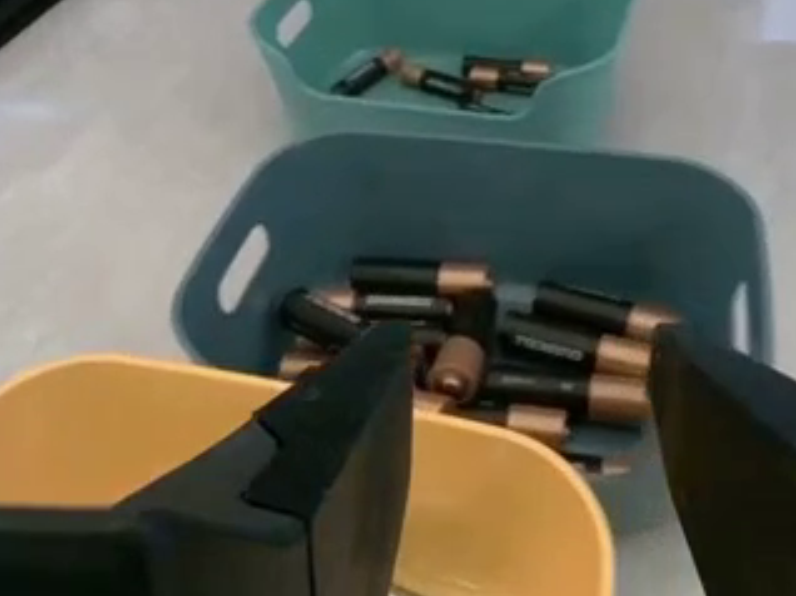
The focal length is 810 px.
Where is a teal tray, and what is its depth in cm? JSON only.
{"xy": [444, 1], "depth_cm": 39.4}
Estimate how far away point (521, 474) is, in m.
0.184
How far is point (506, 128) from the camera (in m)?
0.299
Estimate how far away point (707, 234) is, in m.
0.251
